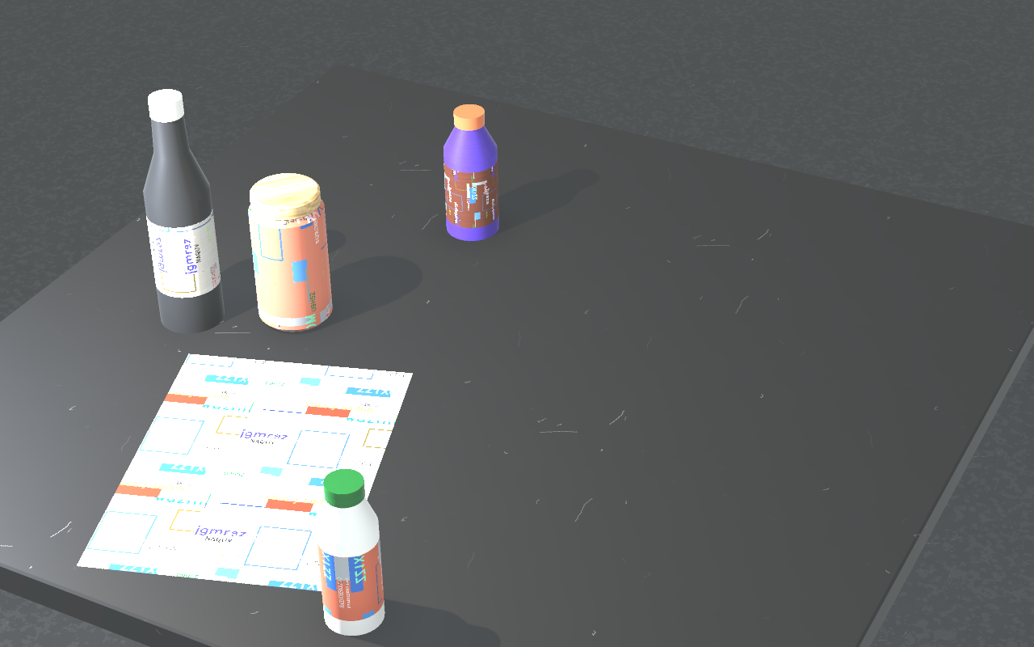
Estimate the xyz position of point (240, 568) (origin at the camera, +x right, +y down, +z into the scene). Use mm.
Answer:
(-219, 194, 1574)

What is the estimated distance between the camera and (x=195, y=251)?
71.02 inches

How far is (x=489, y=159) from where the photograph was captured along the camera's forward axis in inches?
76.23

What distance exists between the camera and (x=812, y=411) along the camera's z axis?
1735mm

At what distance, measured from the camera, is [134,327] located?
1860 millimetres

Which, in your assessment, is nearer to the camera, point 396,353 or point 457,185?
point 396,353

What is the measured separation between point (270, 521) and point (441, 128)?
2.222 feet

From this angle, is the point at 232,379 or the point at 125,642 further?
the point at 125,642

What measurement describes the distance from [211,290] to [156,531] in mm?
300

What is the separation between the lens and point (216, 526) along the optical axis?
161.7 cm

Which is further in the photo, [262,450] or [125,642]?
[125,642]

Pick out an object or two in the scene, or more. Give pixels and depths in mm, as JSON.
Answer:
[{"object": "bottle", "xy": [350, 556], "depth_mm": 1465}]

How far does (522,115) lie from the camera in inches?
86.44

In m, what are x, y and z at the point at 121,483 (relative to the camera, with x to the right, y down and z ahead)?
(-0.332, 0.134, 1.666)

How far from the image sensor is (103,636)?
261.6 centimetres

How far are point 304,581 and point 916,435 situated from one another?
0.540 metres

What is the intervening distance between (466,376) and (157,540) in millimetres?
331

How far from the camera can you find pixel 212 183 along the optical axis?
2.080m
